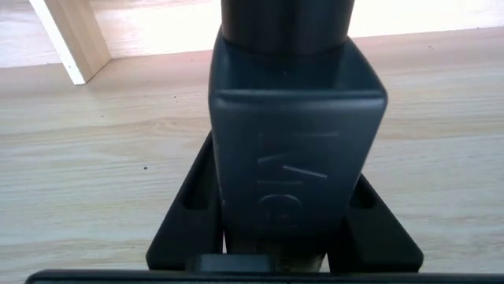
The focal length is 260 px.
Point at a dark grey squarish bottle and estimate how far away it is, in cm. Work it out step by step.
Position in the image: (298, 95)
Edge pixels: (211, 119), (380, 119)
Size in pixels = 380 - 211 = 169 px
Physical size ≈ 3.4 cm
Distance = focal length · physical size / size in pixels = 260 · 3.4 / 169 = 5.2 cm
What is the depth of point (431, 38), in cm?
41.3
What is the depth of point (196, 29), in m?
0.424
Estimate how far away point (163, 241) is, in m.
0.070
